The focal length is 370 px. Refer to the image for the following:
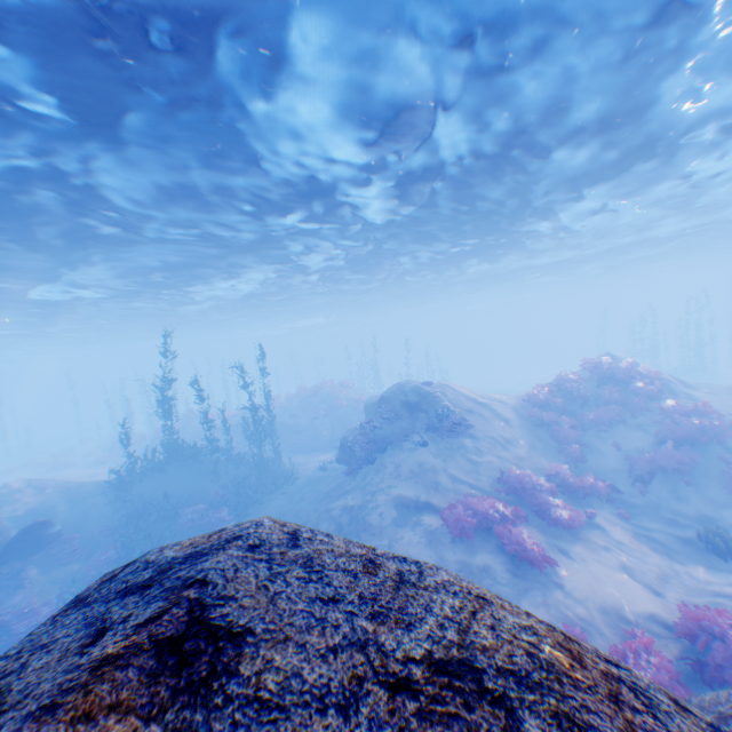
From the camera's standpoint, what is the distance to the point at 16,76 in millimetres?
7285

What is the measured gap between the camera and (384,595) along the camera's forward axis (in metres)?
1.85

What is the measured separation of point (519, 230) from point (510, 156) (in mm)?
10575

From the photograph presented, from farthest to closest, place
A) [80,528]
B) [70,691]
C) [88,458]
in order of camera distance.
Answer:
[88,458], [80,528], [70,691]

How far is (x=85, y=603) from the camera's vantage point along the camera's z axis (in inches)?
81.8

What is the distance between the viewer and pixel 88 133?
9.16 meters

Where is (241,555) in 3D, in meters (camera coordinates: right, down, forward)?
(-0.66, 1.01, 1.95)

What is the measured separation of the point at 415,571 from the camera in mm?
2037

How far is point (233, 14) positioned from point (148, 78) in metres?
2.52

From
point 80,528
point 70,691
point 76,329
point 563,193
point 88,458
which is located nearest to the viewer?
point 70,691

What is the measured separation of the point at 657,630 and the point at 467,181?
1510 centimetres

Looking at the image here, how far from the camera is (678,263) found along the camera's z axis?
4750 centimetres

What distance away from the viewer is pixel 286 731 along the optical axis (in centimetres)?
128

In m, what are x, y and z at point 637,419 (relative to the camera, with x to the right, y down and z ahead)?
(11.81, 2.31, 15.91)

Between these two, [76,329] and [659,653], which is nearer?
[659,653]

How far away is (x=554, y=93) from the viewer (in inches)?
393

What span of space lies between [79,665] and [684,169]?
78.4ft

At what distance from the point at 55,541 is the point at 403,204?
1964 centimetres

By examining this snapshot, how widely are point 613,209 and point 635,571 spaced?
1950cm

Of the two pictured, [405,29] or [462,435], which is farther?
[462,435]

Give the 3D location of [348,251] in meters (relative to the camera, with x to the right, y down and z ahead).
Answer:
(-1.08, -7.02, 22.34)

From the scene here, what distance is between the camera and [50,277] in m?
19.9

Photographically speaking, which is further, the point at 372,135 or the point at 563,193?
the point at 563,193
